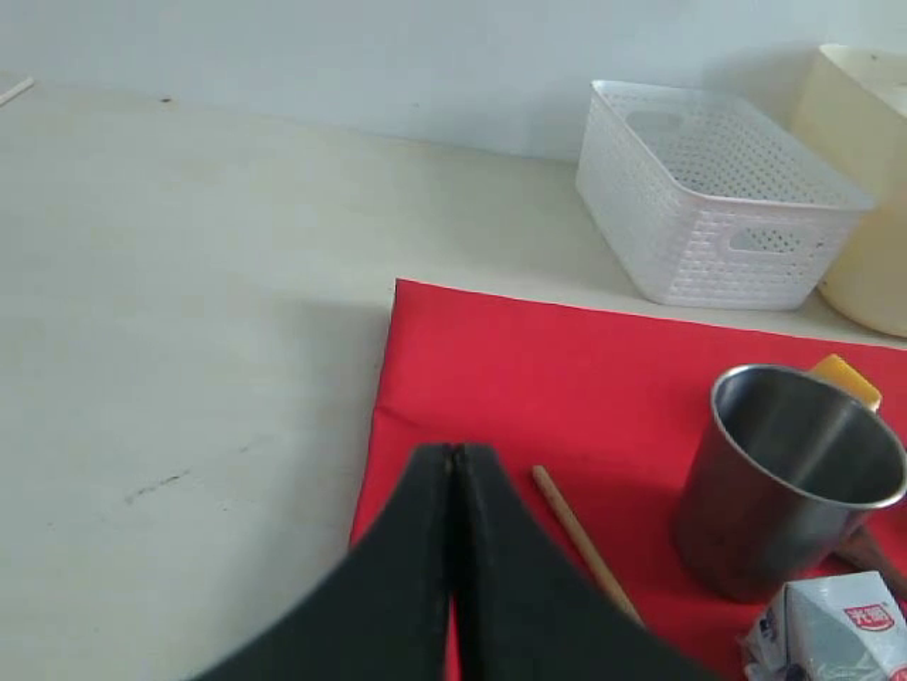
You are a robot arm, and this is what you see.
Which would be closer to the fingertips, the cloth @ (597, 396) or the chopstick @ (546, 485)?
Answer:
Nearer: the chopstick
Which direction and how far sideways to align the fingertips with the cup @ (798, 461)?
Answer:
Best guess: 15.6 cm right.
How far must the arm move sideways so the gripper is aligned with the white basket @ (719, 213)?
Answer:
Looks like 16.7 cm right.
Need depth of the cup @ (798, 461) from the camera.
Answer:
Roughly 31.9 cm from the viewpoint.
Still short of the white basket @ (719, 213) after the jaws advance 47 cm straight ahead?
Answer:
no
